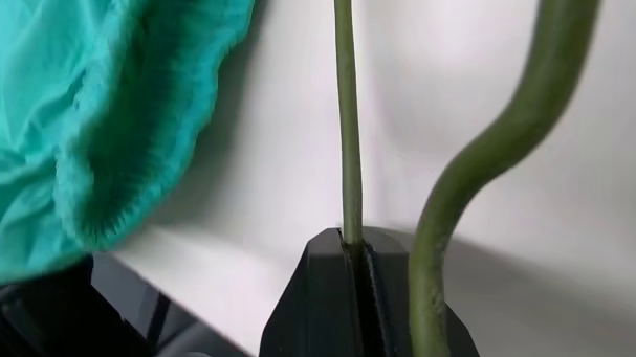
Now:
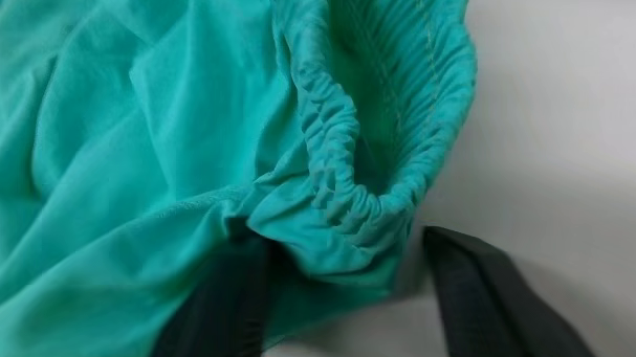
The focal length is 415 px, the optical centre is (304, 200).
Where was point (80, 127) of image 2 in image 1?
out of view
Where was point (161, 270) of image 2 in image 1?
out of view
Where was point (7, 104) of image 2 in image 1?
out of view
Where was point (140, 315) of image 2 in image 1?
out of view
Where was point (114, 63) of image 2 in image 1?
out of view
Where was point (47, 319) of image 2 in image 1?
out of view
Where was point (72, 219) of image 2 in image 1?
out of view
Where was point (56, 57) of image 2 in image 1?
out of view
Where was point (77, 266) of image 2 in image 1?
out of view
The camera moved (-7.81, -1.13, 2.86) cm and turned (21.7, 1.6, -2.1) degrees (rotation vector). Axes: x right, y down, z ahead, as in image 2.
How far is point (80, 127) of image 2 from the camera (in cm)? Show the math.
Match in image 1: out of view, so can't triangulate
Depth by eye ~ 13.5 cm
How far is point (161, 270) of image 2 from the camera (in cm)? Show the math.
Match in image 1: out of view, so can't triangulate
Depth by eye ~ 8.7 cm
